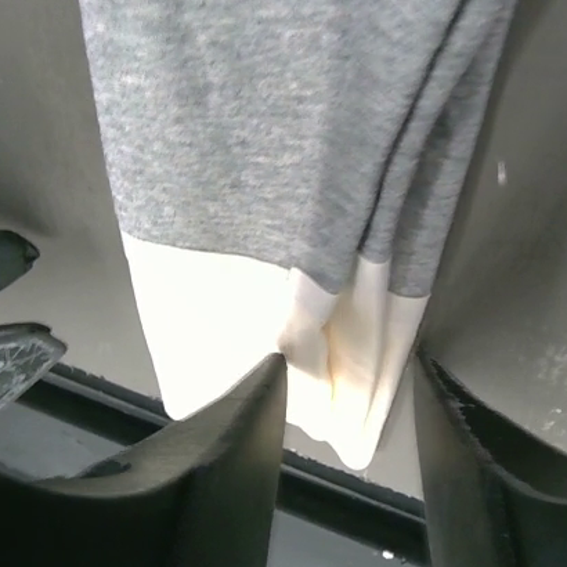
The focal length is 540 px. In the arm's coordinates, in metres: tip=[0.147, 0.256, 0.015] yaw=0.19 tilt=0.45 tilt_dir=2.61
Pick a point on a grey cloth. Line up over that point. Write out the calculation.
Grey cloth: at (291, 98)
Going straight down, the gripper lands at: (350, 363)
Gap right in the picture ≈ -0.006 m
Gap up in the picture ≈ 0.073 m
Picture right, in the arm's axes = (cos(yaw), sin(yaw)) = (cos(0.19), sin(0.19)) = (0.982, 0.189)
Picture up, in the arm's axes = (-sin(yaw), cos(yaw)) = (-0.189, 0.982)
Move = gap right · picture right + gap up · picture up = -0.006 · (0.982, 0.189) + 0.073 · (-0.189, 0.982) = (-0.020, 0.071) m
Target = tip + move = (0.147, 0.256) + (-0.020, 0.071) = (0.127, 0.327) m
Length of the move = √((-0.020)² + 0.071²) = 0.074 m
Already lined up (within 0.02 m)? 0.074 ≥ 0.02, so no
